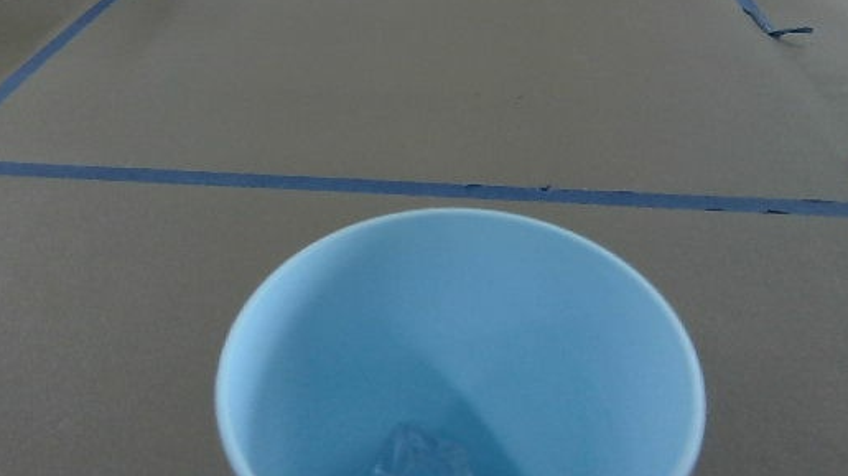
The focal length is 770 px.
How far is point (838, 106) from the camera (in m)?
0.373
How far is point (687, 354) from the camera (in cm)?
12.6
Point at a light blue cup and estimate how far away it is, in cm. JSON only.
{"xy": [489, 326], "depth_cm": 16.2}
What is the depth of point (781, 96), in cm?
38.1
